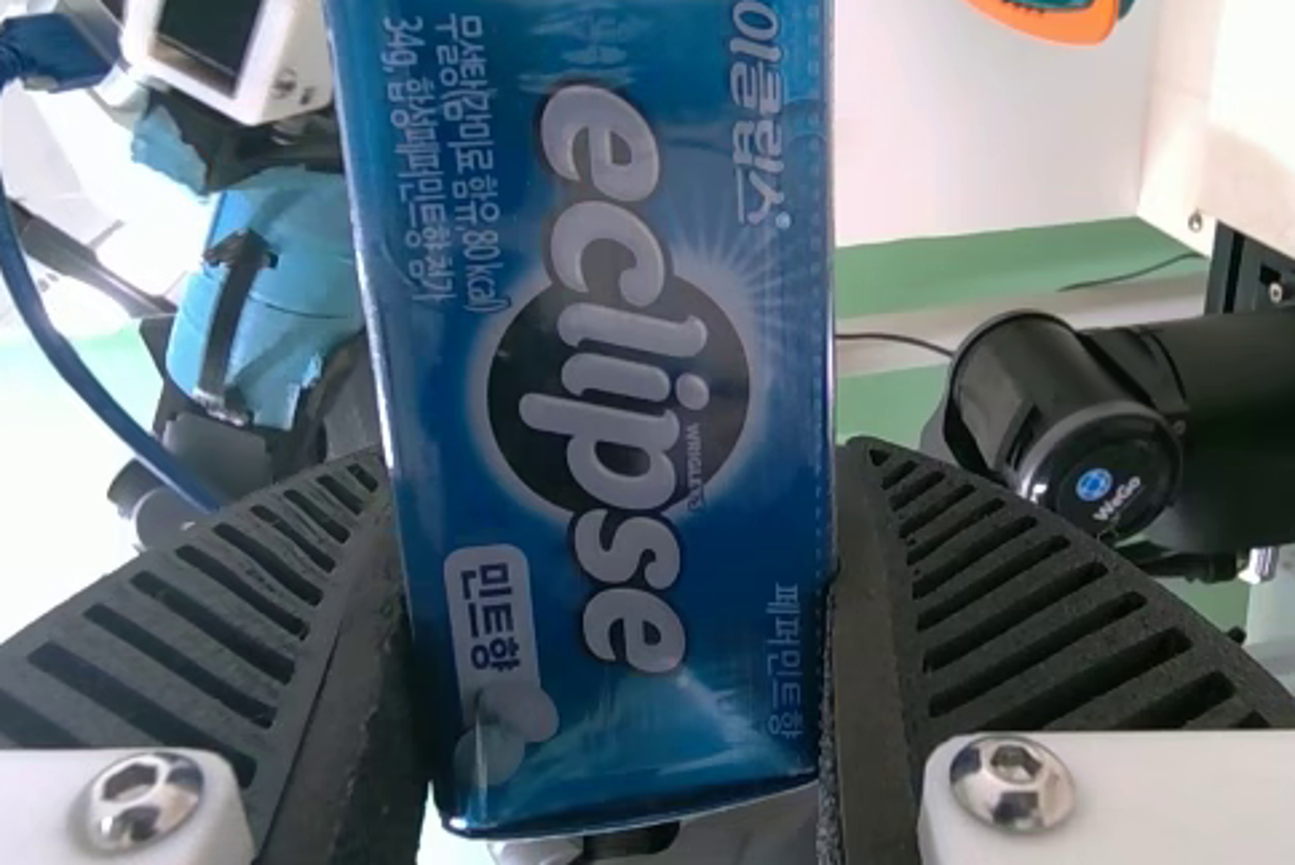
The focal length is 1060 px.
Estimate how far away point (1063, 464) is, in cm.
38.9
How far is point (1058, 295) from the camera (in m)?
1.029
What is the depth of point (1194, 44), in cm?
71.6
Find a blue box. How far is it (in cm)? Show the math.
Position in the image: (589, 116)
Edges: (380, 385), (826, 380)
Apparent size = sqrt((826 - 380)**2 + (385 - 380)**2) = 446 px
Real size ~ 3.5 cm
Distance = focal length * real size / apparent size = 1060 * 3.5 / 446 = 8.3 cm
